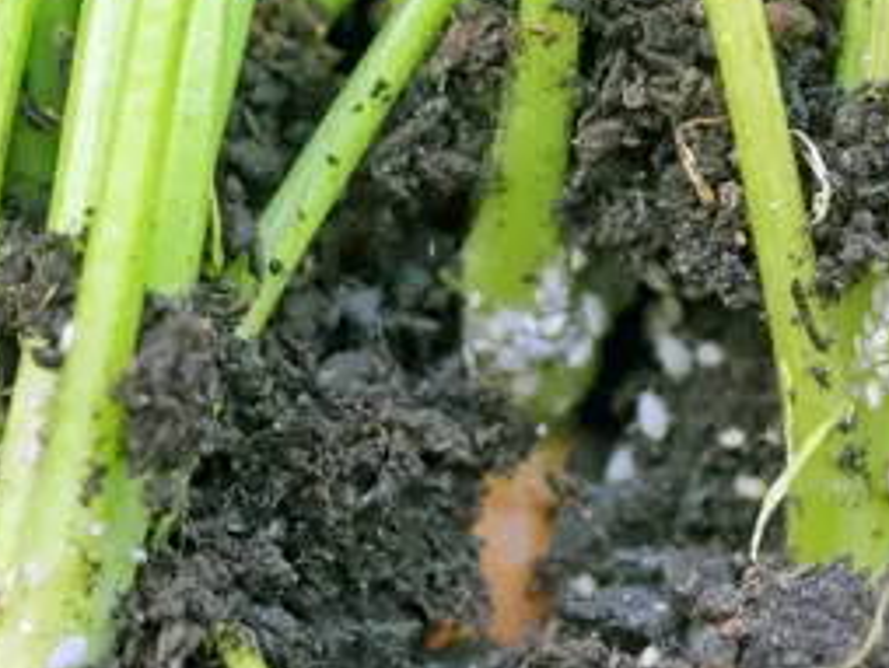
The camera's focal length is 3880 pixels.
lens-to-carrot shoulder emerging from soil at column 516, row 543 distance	23 cm.
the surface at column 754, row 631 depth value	22 cm.
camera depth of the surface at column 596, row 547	24 cm.
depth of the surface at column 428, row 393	23 cm.
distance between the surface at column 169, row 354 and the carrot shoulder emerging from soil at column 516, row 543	3 cm.
